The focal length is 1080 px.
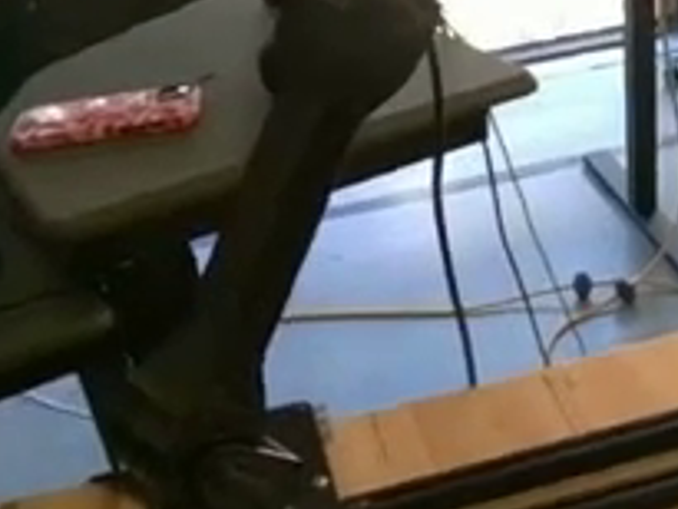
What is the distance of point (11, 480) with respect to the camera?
2.06 m

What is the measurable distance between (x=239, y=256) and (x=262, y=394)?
86 mm

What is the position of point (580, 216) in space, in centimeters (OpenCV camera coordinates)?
(65.1, -10.1, 284.5)

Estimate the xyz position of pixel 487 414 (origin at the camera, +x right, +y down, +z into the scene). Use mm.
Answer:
(112, 120, 789)

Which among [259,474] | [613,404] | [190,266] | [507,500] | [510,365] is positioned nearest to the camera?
[259,474]

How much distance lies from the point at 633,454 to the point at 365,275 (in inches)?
80.97

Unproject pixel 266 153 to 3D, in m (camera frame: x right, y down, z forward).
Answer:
(-0.037, -0.053, 0.601)

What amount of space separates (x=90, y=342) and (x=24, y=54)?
1.450ft

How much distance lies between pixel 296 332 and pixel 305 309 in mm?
103

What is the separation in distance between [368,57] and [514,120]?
2.96 m

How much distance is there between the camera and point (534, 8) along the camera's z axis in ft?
12.37

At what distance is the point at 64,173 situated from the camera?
3.096ft

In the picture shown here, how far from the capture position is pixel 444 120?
979mm

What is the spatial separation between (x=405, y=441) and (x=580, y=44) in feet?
10.52

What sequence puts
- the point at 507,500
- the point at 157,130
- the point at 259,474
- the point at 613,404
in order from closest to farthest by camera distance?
the point at 259,474 → the point at 507,500 → the point at 613,404 → the point at 157,130

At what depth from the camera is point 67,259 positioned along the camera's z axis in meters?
0.89

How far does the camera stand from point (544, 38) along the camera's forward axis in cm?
380.8

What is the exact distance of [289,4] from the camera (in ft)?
1.85

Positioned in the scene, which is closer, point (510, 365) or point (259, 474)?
point (259, 474)

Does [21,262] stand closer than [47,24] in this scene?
No

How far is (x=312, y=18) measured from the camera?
0.57 metres

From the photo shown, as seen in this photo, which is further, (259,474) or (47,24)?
(259,474)

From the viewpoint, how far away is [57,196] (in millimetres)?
900
